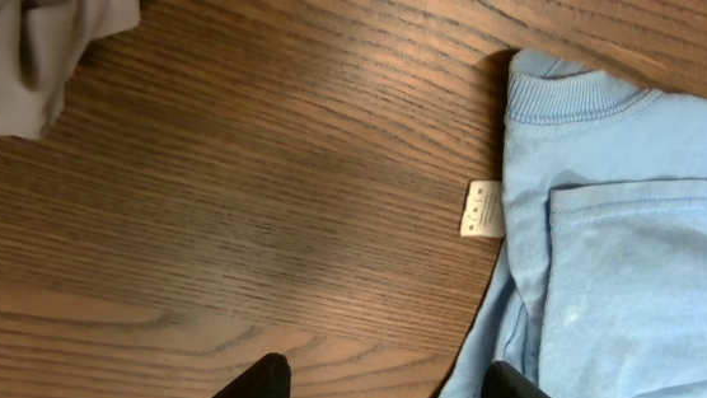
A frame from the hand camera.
Straight-line range from the fingertips to the cloth at (637, 310): 15.8cm.
The left/right displacement of the small white label at (482, 218) relative to the tool tip is 4.3cm to the right.
The forward offset of the small white label at (482, 218) from the gripper's fingertips along the gripper's axis is 10.0cm.
